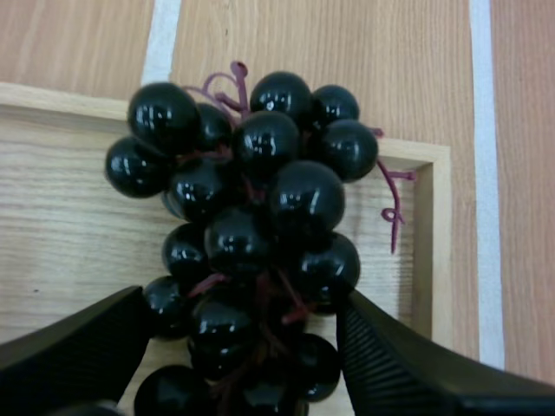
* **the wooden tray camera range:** 12.9 centimetres
